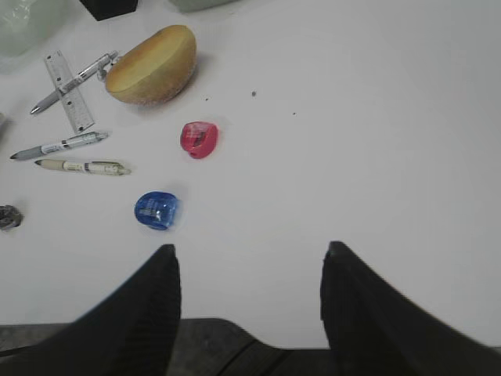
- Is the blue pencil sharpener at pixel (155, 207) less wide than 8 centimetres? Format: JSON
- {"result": true}
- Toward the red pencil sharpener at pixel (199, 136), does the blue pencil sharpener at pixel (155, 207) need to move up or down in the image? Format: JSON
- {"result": "up"}
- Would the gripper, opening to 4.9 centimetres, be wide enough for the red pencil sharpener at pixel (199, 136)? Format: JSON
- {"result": true}
